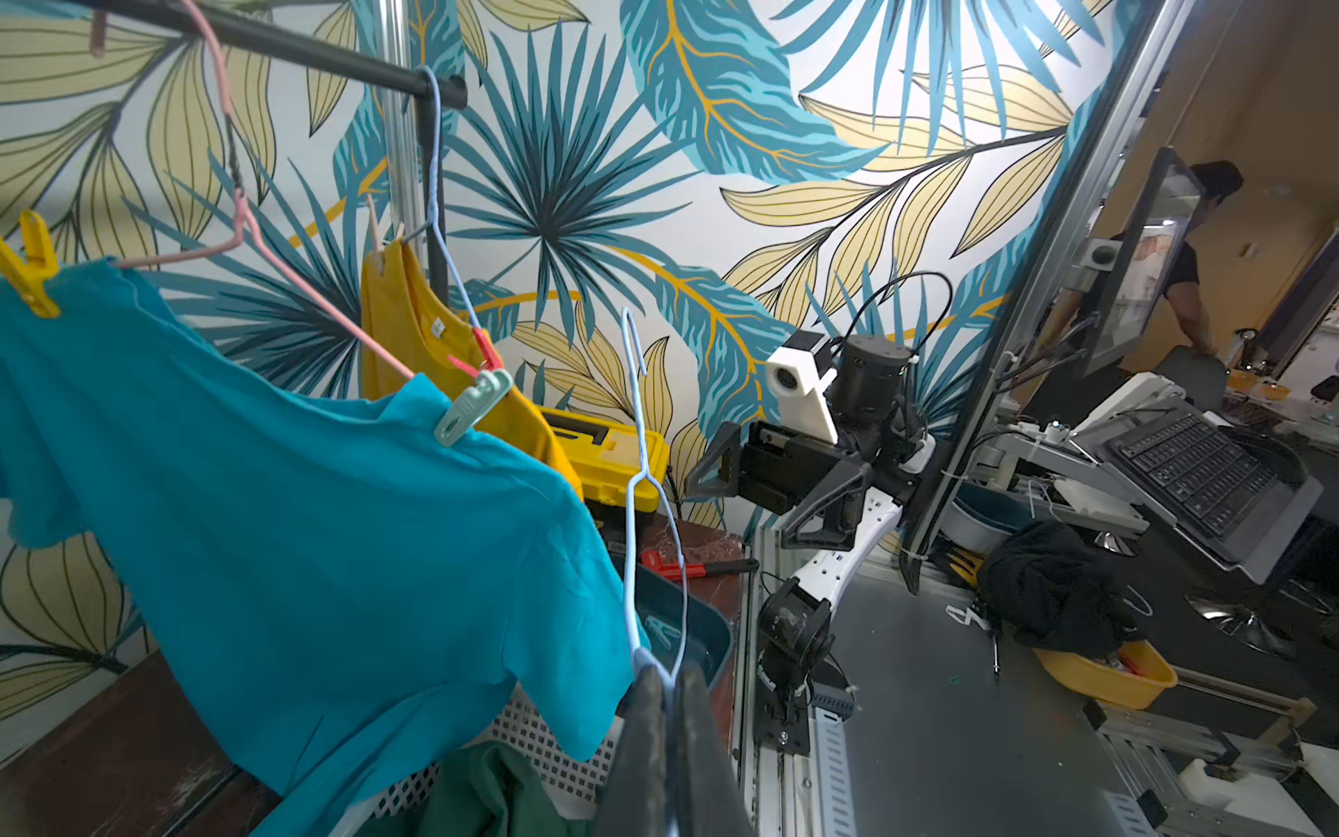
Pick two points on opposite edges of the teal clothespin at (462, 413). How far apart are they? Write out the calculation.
Physical size ~ 5.8 cm
Edge pixels: (437, 439), (505, 371)
Size in the image = sqrt((505 - 437)**2 + (439 - 371)**2) = 96 px
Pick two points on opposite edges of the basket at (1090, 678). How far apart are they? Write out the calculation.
Physical size ~ 16.9 cm
Edge pixels: (1057, 681), (1174, 672)
Size in the image = sqrt((1174 - 1057)**2 + (681 - 672)**2) = 117 px
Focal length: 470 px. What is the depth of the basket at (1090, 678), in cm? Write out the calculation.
Distance = focal length * physical size / size in the image = 470 * 16.9 / 117 = 67.9 cm
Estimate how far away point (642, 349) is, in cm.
85.0
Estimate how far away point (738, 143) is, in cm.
69.1
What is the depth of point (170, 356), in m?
0.28
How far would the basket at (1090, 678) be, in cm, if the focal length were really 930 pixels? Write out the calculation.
Distance = focal length * physical size / size in the image = 930 * 16.9 / 117 = 134.3 cm
